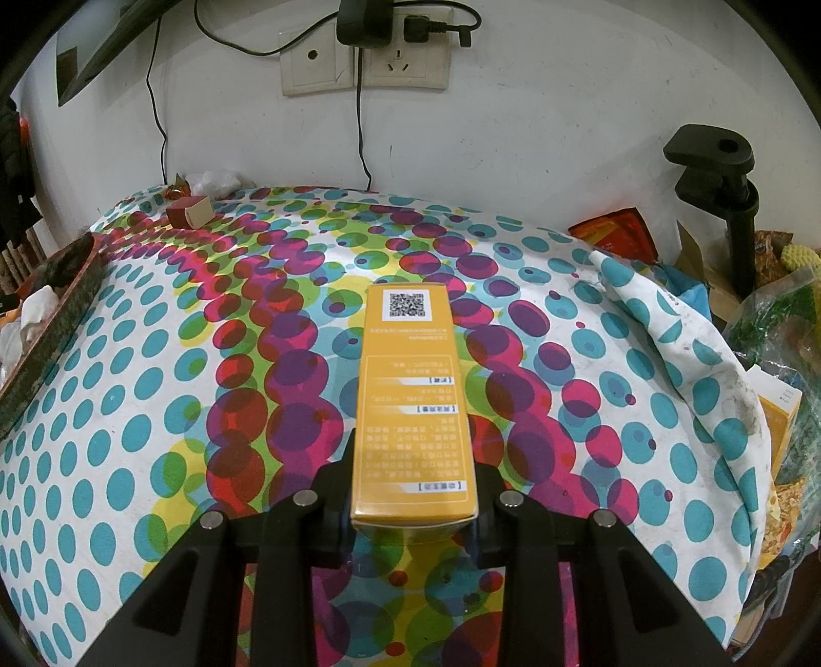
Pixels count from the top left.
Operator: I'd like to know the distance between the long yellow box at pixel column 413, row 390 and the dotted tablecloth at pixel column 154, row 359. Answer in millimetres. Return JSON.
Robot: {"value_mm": 177}
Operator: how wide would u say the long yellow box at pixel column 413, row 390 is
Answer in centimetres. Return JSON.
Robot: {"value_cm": 3.0}
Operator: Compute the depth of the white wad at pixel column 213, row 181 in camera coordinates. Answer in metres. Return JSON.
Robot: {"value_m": 0.295}
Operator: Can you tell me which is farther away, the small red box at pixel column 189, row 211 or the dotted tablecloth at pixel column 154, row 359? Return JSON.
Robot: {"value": "small red box"}
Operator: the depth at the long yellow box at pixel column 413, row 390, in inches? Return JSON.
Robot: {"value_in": 3.5}
